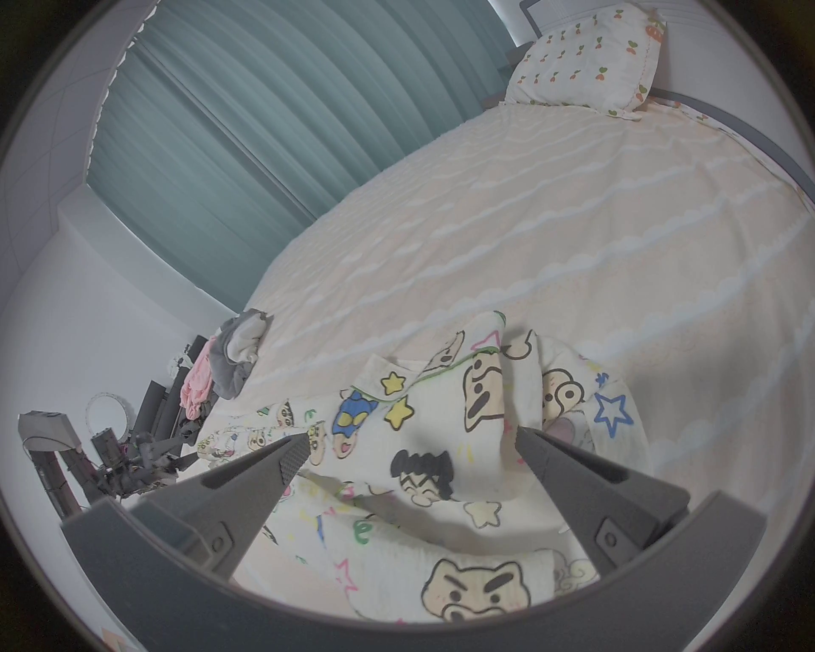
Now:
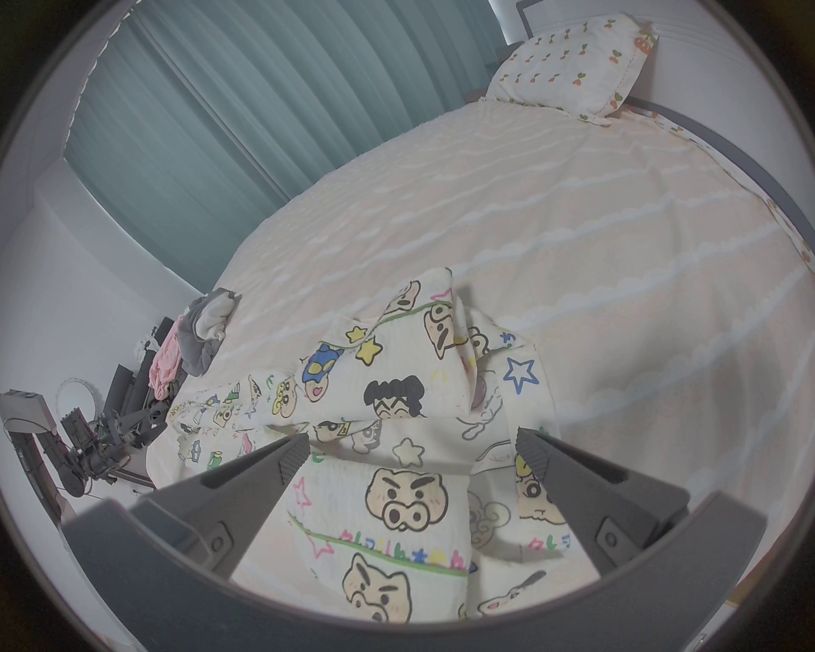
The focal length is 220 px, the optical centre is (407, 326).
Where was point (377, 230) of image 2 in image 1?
[417, 245]
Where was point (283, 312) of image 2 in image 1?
[319, 336]
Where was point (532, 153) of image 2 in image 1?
[574, 154]
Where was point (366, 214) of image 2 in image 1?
[402, 228]
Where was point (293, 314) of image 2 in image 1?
[331, 339]
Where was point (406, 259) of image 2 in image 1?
[457, 276]
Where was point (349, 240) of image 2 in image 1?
[387, 257]
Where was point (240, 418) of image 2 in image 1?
hidden
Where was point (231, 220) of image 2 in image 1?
[260, 241]
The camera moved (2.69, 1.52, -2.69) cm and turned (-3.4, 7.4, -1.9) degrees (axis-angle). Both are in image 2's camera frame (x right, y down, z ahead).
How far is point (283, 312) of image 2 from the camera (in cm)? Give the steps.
In image 1: (319, 336)
Lens distortion: too large to triangulate
Estimated depth ≈ 34.2 cm
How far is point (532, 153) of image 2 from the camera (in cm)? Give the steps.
In image 1: (574, 154)
Lens distortion: too large to triangulate
Estimated depth ≈ 26.9 cm
